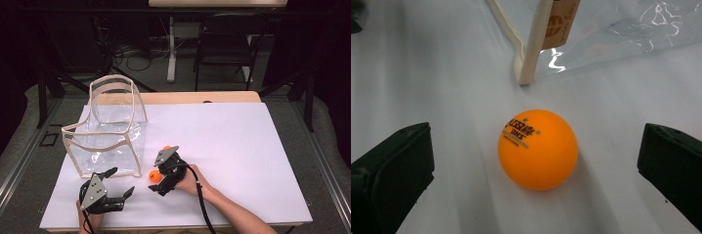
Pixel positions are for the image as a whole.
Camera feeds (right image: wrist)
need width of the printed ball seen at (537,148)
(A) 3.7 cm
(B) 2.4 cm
(A)
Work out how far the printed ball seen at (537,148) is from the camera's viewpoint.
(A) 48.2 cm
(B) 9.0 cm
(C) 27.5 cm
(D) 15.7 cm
(B)
